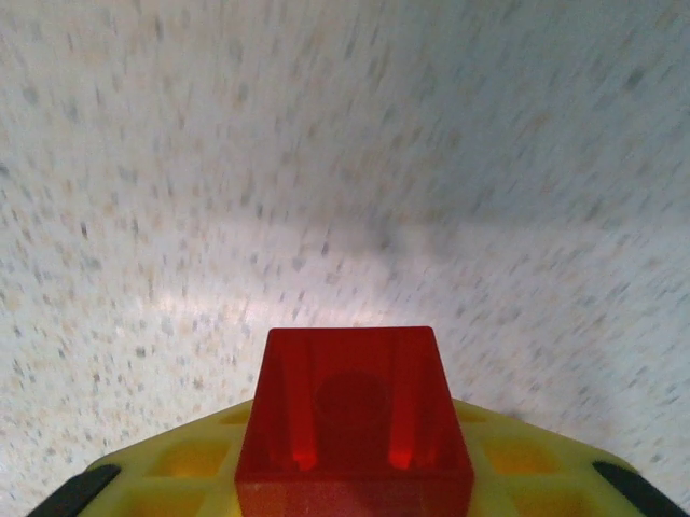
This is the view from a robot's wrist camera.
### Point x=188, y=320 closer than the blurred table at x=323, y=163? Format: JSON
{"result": false}

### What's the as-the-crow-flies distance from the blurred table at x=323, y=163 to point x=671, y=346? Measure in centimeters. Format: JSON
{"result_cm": 13.5}

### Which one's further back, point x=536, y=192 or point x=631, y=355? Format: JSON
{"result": "point x=631, y=355"}

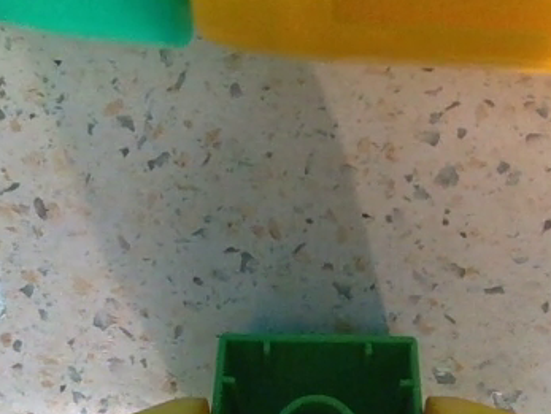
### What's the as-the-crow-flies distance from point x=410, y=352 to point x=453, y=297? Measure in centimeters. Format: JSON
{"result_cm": 1.6}

